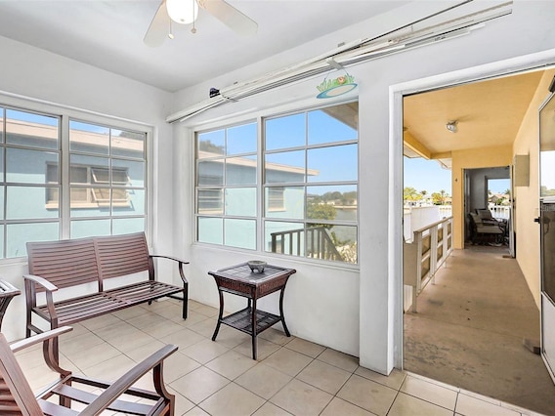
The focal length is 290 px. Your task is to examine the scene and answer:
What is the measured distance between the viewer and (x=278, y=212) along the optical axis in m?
3.11

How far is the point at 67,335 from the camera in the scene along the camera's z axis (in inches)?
108

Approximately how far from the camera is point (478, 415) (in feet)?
5.98

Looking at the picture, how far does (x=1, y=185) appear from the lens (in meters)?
2.62

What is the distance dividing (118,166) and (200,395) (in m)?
2.77

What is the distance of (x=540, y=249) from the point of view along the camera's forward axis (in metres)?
2.39

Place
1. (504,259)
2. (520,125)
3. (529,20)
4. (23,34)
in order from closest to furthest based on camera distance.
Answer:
(529,20), (23,34), (520,125), (504,259)

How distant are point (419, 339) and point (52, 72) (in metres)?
4.47

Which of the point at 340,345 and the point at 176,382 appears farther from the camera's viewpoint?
the point at 340,345

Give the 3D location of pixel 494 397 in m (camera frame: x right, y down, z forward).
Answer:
(1.44, 1.26, 1.99)

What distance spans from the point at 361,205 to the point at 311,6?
5.06 feet

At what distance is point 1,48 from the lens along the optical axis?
8.18ft

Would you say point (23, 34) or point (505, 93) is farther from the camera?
point (505, 93)

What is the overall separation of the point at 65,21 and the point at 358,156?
2.66m

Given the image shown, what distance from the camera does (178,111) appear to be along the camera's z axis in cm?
367

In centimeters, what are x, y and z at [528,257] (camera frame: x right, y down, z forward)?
(324, 64, 391)

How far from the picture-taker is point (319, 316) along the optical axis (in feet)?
8.81

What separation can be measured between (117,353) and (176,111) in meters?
2.94

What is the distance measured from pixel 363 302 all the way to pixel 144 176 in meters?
3.07

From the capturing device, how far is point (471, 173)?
7976mm

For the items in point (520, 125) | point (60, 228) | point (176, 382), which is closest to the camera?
point (176, 382)

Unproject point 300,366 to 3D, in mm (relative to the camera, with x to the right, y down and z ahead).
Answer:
(178, 1258, 2308)

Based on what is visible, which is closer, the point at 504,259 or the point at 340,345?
the point at 340,345
